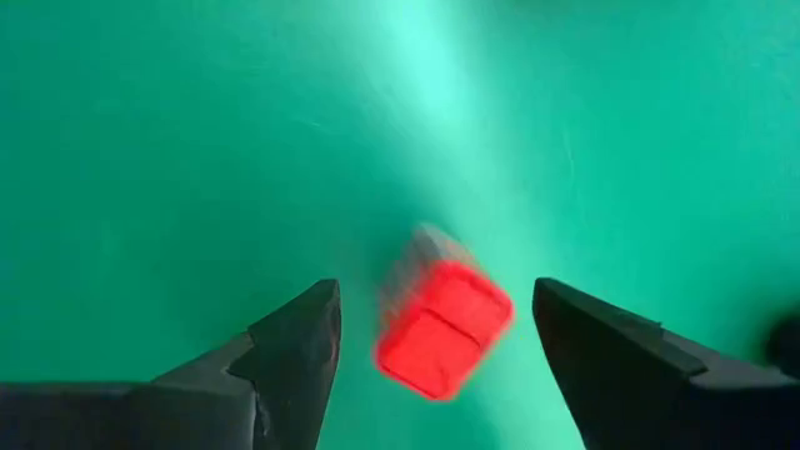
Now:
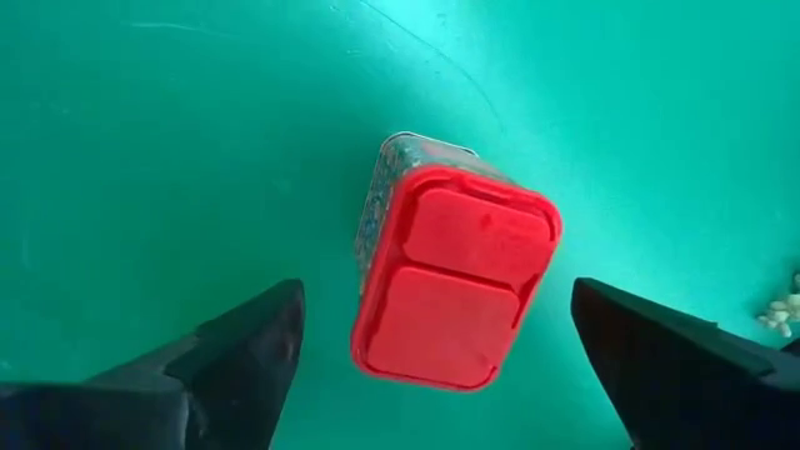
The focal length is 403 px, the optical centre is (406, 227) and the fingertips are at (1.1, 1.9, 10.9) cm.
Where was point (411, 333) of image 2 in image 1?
[415, 353]
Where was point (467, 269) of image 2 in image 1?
[457, 323]
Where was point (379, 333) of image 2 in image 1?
[399, 348]
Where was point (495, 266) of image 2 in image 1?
[471, 326]
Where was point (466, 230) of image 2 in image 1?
[461, 302]
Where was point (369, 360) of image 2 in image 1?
[387, 364]
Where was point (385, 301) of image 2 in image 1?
[407, 330]
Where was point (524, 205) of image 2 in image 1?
[493, 298]
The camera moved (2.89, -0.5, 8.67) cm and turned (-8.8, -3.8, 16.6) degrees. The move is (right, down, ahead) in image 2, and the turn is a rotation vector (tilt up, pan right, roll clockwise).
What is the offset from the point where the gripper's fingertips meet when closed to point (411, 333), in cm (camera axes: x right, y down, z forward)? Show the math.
Match in image 1: (415, 353)
Lens distortion: small
With the camera's turn undone = (415, 353) rotated by (8.8, 3.8, -16.6) degrees = (467, 278)
Disparity in x = 467 - 411 = 56 px
Pixels from centre = 467 - 406 = 61 px
Depth = (focal length * move right - pixels from centre * move ahead) / disparity = (403 * 2.89 - 61 * 8.67) / 56 = (1164.67 - 528.87) / 56 = 635.8 / 56 = 11.4 cm
Right of the camera = (x - centre x) * depth / focal length = (411 - 406) * 11.4 / 403 = 0.1 cm
Down from the camera = (y - centre y) * depth / focal length = (333 - 227) * 11.4 / 403 = 3.0 cm
From the fingertips = (right, down, depth) - fingertips = (0.1, 3.0, 11.4) - (1.1, 1.9, 10.9) = (-1.0, 1.1, 0.5) cm
Between the fingers? maybe
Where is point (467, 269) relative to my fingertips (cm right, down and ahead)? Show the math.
Match in image 1: (457, 323)
Lens distortion: small
With the camera's turn undone = (457, 323) rotated by (8.8, 3.8, -16.6) degrees = (499, 239)
Disparity in x = 499 - 467 = 32 px
Pixels from centre = 499 - 406 = 93 px
Depth = (focal length * move right - pixels from centre * move ahead) / disparity = (403 * 2.89 - 93 * 8.67) / 32 = (1164.67 - 806.31) / 32 = 358.36 / 32 = 11.2 cm
Right of the camera = (x - centre x) * depth / focal length = (467 - 406) * 11.2 / 403 = 1.7 cm
Down from the camera = (y - centre y) * depth / focal length = (269 - 227) * 11.2 / 403 = 1.2 cm
From the fingertips = (right, down, depth) - fingertips = (1.7, 1.2, 11.2) - (1.1, 1.9, 10.9) = (0.6, -0.7, 0.3) cm
Between the fingers? yes
